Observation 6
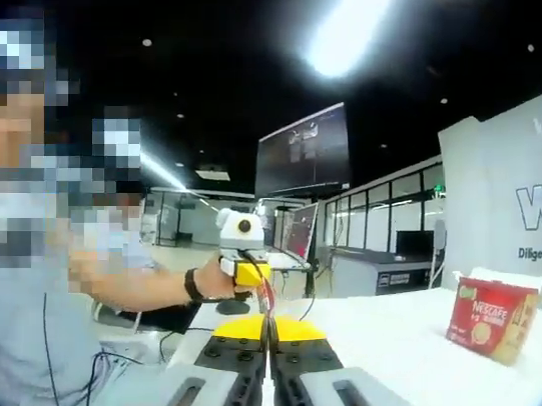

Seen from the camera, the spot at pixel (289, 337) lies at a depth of 8cm.
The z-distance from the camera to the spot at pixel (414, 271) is 205cm.
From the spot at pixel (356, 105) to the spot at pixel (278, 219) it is 504cm.
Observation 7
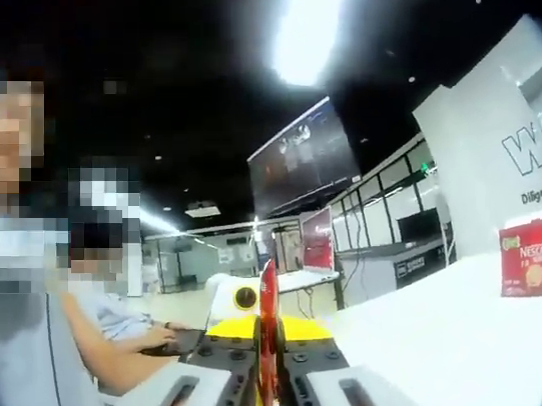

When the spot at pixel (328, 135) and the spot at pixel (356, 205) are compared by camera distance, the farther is the spot at pixel (356, 205).
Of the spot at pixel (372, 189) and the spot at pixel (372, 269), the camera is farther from the spot at pixel (372, 189).
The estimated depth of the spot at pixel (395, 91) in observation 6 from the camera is 192cm.
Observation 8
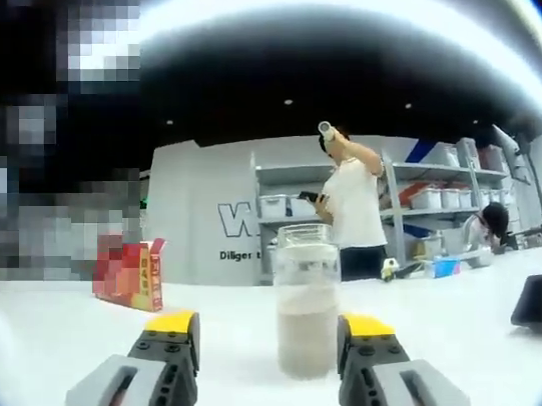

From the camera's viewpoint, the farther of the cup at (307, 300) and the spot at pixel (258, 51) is the spot at pixel (258, 51).
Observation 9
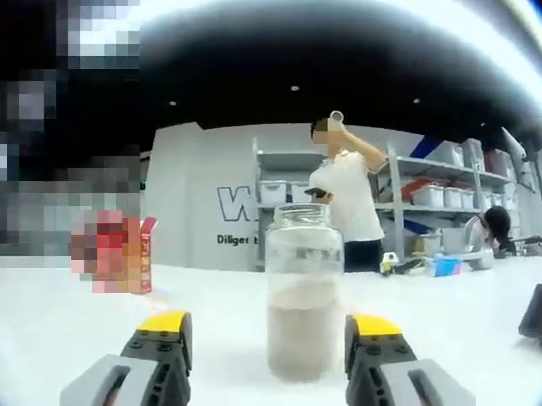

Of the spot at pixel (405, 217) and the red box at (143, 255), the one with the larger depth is the spot at pixel (405, 217).
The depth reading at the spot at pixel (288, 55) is 180cm.
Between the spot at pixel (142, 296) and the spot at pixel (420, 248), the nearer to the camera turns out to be the spot at pixel (142, 296).
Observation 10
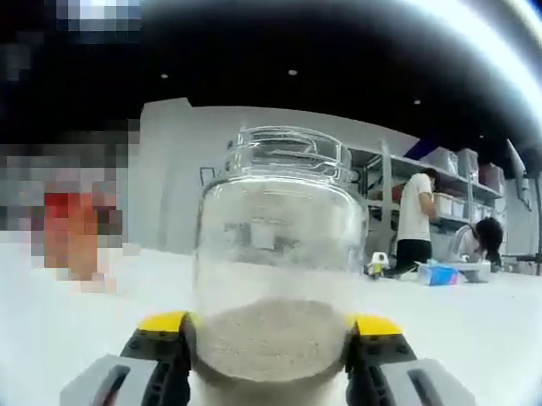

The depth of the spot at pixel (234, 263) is 7cm.
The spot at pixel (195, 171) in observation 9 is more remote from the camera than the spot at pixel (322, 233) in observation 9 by 268cm.
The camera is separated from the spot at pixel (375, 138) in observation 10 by 269cm.
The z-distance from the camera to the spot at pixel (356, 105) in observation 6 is 240cm.
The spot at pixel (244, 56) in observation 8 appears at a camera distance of 173cm.
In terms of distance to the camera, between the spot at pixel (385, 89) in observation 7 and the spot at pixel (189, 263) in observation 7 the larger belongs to the spot at pixel (189, 263) in observation 7.
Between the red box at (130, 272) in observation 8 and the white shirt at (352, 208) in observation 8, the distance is 110cm.
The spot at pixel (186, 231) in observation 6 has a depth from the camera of 493cm.
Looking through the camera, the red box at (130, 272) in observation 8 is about 42cm away.
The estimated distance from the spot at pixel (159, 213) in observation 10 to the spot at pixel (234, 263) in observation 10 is 270cm.
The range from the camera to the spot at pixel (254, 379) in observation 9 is 15cm.
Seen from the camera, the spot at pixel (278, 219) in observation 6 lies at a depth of 701cm.
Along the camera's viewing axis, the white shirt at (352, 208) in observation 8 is 114cm out.
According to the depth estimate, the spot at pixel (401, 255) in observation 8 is 177cm from the camera.
